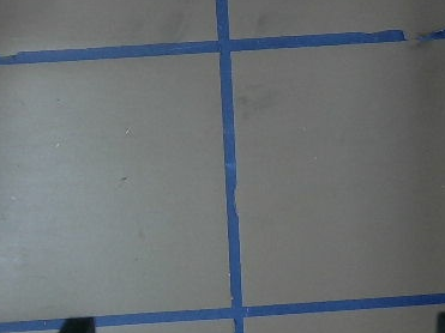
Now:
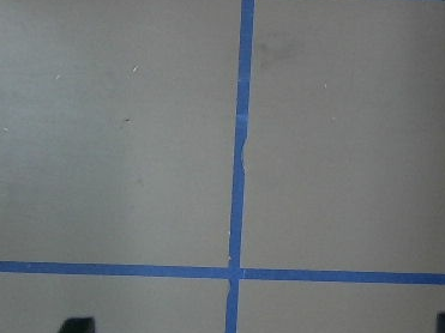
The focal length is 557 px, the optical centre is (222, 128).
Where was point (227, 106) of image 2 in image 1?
[215, 156]
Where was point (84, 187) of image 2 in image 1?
[90, 244]
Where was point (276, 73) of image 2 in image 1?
[258, 122]
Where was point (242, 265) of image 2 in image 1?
[245, 303]
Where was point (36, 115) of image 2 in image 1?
[40, 182]
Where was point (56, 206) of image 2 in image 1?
[66, 265]
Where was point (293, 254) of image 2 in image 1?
[292, 289]
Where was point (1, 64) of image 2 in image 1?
[5, 138]
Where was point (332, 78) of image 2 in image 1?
[310, 121]
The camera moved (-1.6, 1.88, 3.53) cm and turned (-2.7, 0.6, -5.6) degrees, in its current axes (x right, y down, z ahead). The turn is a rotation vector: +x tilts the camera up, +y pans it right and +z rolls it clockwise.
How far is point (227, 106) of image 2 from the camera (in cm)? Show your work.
Match in image 1: (215, 156)
Lens distortion: small
Without the rotation = (215, 156) rotated by (2.7, -0.6, 5.6) degrees = (208, 129)
Shift in y = 129 - 106 = 23 px
Pixels from centre = 129 - 128 = 1 px
Depth = (focal length × move down - pixels from centre × move ahead) / shift = (557 × 1.88 - 1 × 3.53) / 23 = (1047.16 - 3.53) / 23 = 1043.63 / 23 = 45.4 cm
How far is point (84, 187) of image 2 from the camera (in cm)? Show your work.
Match in image 1: (90, 244)
Lens distortion: small
Without the rotation = (90, 244) rotated by (2.7, -0.6, 5.6) degrees = (76, 204)
Shift in y = 204 - 187 = 17 px
Pixels from centre = 204 - 128 = 76 px
Depth = (focal length × move down - pixels from centre × move ahead) / shift = (557 × 1.88 - 76 × 3.53) / 17 = (1047.16 - 268.28) / 17 = 778.88 / 17 = 45.8 cm
